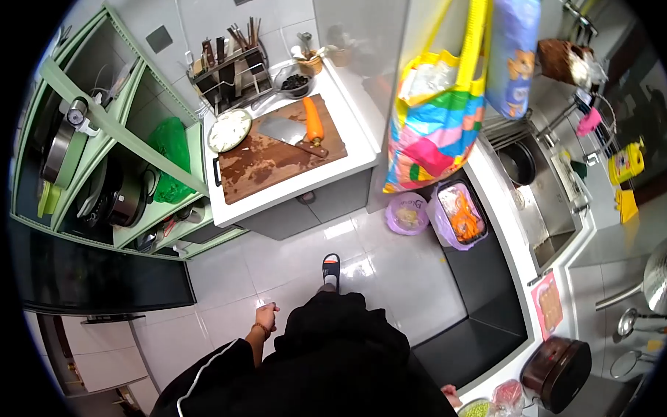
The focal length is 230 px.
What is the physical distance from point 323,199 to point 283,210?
11.99 inches

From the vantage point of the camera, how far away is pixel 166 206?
0.823 meters

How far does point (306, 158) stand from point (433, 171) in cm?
39.8

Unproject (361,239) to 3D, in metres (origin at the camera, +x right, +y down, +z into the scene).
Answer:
(0.185, 0.211, 1.508)

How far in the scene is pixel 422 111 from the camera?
38.6cm

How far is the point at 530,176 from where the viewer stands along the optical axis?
2.496ft

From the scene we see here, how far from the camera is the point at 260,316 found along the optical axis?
0.587 m

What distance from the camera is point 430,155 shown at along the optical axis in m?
0.467

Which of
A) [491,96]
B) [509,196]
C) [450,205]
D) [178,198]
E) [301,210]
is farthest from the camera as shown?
[301,210]

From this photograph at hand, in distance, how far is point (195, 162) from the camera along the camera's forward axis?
0.837m

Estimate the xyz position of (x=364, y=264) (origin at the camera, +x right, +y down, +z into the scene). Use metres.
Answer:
(0.205, 0.377, 1.472)

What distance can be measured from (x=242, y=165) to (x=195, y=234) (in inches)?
39.30

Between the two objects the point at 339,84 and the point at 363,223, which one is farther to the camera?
the point at 363,223

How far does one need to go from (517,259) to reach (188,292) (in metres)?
2.049

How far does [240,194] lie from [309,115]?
35.6 cm

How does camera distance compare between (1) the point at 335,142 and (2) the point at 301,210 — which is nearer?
(1) the point at 335,142

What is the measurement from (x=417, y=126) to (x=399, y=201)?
93.5cm

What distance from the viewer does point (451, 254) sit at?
1.263m

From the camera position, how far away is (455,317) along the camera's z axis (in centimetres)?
122.9

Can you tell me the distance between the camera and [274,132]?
1165 millimetres

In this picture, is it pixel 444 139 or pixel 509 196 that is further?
pixel 509 196

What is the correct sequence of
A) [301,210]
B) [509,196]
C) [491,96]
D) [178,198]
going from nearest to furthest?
[491,96], [509,196], [178,198], [301,210]

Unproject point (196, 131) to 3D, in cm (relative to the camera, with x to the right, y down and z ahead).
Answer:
(-64.9, -35.6, 88.2)
